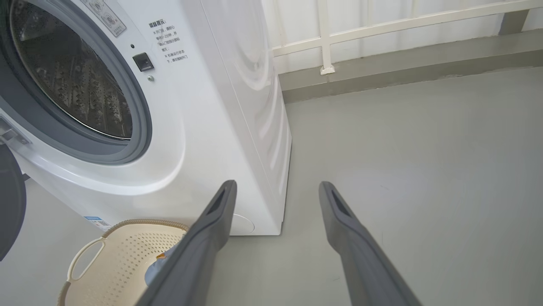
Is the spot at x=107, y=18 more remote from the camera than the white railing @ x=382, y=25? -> no
